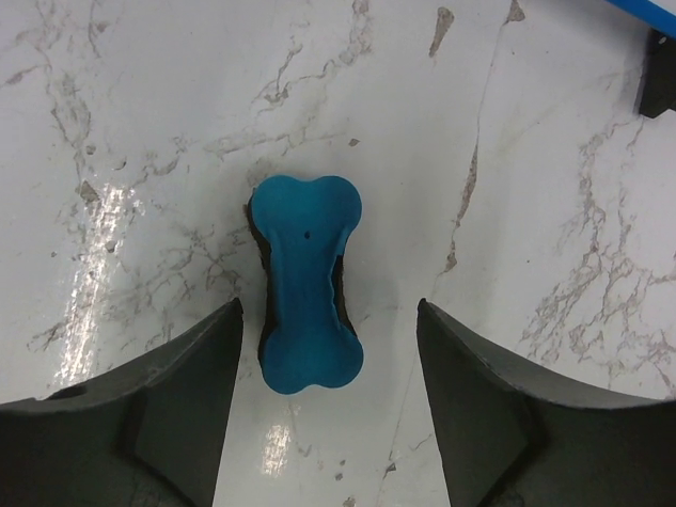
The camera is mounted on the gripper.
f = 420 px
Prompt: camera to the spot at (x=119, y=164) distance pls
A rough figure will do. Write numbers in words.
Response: Fourteen centimetres

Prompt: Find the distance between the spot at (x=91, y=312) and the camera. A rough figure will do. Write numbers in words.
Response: Fourteen centimetres

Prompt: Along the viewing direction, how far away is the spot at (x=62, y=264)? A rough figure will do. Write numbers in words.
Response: Fourteen centimetres

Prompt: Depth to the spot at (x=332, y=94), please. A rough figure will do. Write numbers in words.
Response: Sixteen centimetres

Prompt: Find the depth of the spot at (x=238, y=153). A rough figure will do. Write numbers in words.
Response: Fifteen centimetres

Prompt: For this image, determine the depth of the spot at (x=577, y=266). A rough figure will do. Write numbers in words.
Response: Nineteen centimetres

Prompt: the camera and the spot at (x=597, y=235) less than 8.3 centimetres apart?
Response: Nope

